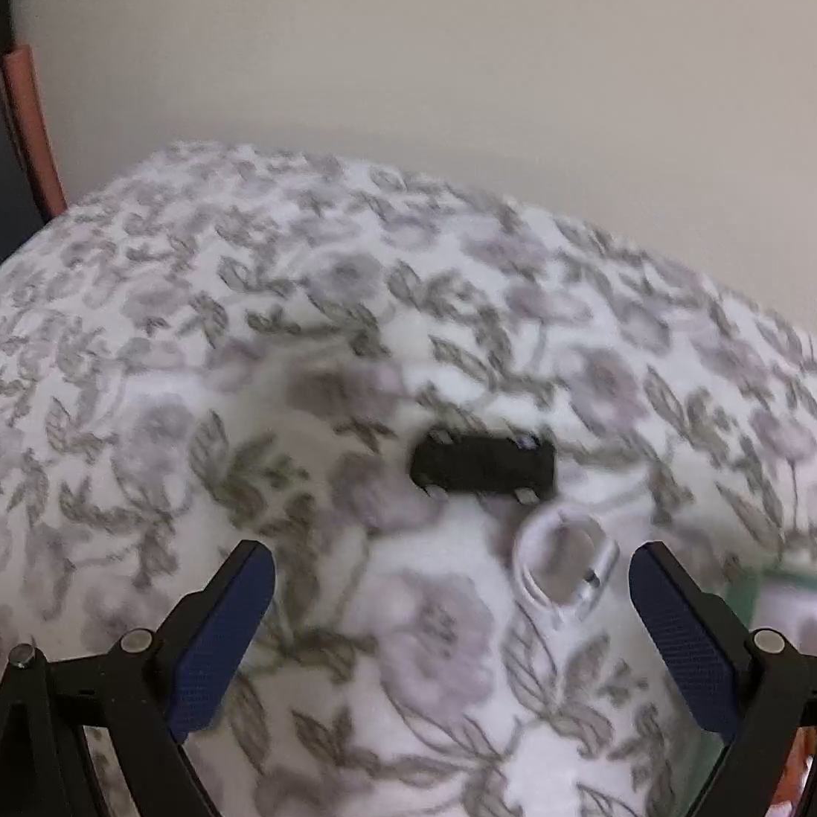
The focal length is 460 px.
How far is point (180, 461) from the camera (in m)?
0.24
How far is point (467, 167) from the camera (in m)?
0.42
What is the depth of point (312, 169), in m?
0.45
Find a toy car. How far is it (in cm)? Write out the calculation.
Position in the image: (485, 465)
Edge pixels: (409, 462), (556, 470)
Span in the image = √((556 − 409)² + (470 − 462)²) = 147 px
Real span ≈ 7.4 cm
Depth = focal length × real span / span in the image = 460 × 7.4 / 147 = 23.2 cm
